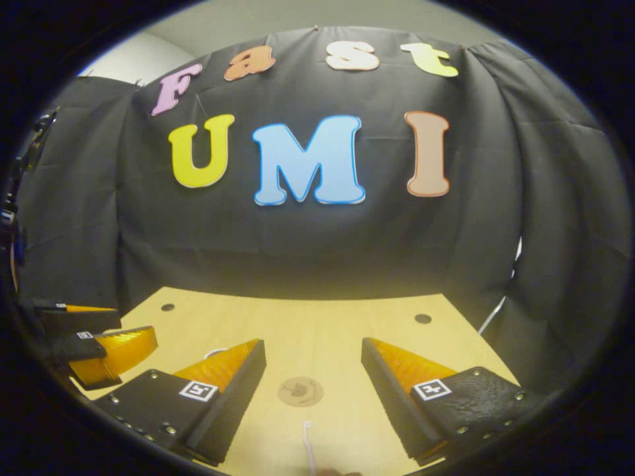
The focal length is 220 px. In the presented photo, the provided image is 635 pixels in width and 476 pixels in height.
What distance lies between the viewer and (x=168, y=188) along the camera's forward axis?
0.678m

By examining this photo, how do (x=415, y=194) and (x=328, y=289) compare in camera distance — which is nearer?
(x=415, y=194)

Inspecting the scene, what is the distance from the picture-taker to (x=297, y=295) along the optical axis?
77.2cm

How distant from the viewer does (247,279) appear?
0.773 m

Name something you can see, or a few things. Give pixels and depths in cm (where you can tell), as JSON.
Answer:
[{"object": "round brown coaster", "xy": [300, 391], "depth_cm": 31.5}, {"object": "thin white toothbrush", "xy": [309, 449]}, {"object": "black cloth wall", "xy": [303, 244], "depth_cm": 70.2}]

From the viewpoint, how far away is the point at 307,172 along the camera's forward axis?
0.621 meters

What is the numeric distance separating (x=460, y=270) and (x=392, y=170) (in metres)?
0.484

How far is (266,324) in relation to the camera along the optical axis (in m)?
0.564

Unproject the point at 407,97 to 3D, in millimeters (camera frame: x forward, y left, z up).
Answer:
(507, -295, 529)

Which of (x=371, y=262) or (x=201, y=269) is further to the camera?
(x=201, y=269)

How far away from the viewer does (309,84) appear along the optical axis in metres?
0.532

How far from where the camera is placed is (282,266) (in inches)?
29.08

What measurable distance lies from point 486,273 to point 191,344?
103.4 cm

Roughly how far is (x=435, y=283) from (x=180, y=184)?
107.0cm

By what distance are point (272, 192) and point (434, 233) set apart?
1.840 ft

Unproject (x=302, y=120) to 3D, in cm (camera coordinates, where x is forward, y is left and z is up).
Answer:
(57.9, 4.6, 42.3)

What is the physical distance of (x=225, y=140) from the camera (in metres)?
0.626
